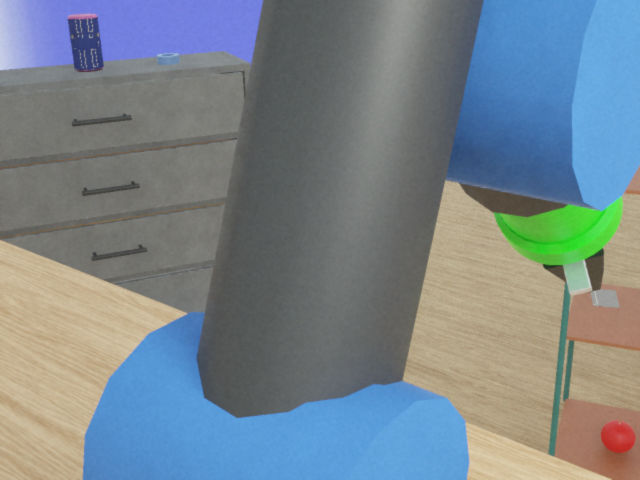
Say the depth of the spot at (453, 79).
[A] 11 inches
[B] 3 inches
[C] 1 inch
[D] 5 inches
A
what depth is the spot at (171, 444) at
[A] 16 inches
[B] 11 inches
B
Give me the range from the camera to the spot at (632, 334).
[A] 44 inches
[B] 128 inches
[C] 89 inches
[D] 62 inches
D
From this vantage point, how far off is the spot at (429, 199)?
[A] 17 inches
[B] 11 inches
B
